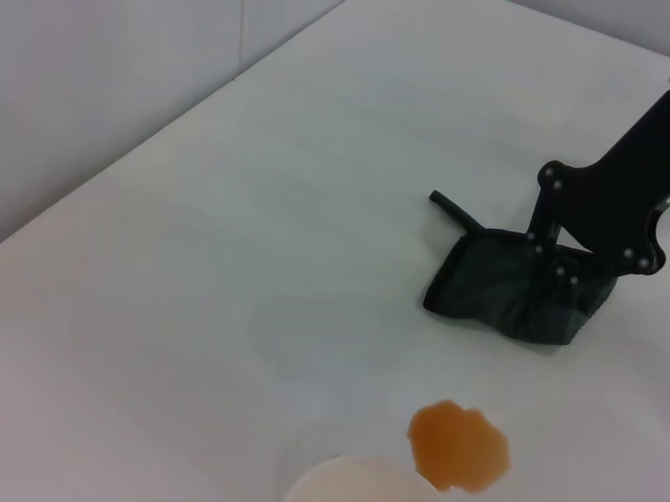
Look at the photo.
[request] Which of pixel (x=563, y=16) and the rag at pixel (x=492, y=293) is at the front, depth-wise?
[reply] The rag at pixel (x=492, y=293), by the look of it.
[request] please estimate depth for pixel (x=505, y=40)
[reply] Estimated at 72.8 cm.
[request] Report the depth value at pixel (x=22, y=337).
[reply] 37.0 cm, roughly.
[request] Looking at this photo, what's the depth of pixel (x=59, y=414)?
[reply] Pixel (x=59, y=414) sits about 34.1 cm away.
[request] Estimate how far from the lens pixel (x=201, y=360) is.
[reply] Looks like 37.7 cm.
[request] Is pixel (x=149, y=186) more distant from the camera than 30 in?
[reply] no
